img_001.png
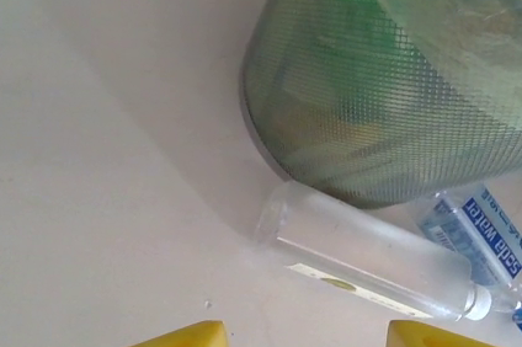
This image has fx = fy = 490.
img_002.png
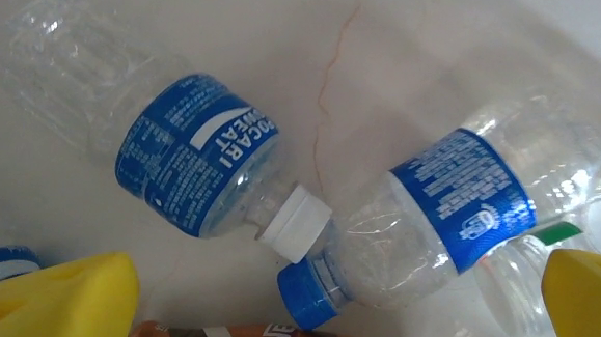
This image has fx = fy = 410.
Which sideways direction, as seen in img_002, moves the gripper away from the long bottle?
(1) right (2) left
1
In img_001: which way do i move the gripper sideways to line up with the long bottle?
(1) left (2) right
2
